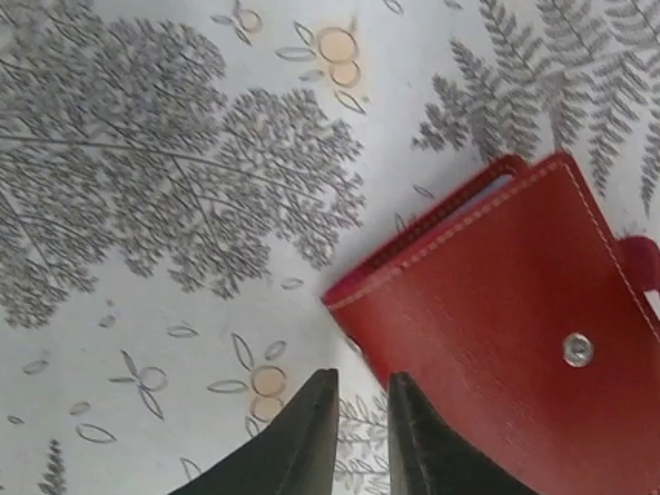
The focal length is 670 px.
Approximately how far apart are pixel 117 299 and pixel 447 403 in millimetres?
94

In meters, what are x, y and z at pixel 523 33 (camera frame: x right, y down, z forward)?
(0.059, -0.064, 0.201)

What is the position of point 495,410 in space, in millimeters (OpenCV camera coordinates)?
(47, 46, 181)

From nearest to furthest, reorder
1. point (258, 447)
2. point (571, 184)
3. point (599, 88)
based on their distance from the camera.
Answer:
point (258, 447)
point (571, 184)
point (599, 88)

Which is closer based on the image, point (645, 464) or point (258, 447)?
point (258, 447)

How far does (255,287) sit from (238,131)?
0.04 metres

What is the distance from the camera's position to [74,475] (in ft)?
0.58

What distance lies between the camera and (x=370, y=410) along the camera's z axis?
19.4 cm

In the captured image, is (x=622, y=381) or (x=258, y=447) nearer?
(x=258, y=447)

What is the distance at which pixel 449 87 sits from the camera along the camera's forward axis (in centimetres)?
19.7

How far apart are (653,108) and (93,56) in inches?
6.62

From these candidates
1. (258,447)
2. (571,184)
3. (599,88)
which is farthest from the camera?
(599,88)

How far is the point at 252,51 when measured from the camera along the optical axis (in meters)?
0.18

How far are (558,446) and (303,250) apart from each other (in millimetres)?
92

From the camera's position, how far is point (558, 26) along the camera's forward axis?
20.3cm

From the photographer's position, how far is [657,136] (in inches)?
8.34

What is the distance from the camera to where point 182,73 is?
181mm

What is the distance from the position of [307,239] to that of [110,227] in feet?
0.17

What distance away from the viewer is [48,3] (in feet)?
0.57

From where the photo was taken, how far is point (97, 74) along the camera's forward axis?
17.7 cm

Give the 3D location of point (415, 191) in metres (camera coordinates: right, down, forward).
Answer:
(0.025, -0.016, 0.195)

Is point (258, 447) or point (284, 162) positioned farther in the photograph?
point (284, 162)

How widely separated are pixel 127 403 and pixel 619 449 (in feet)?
0.46
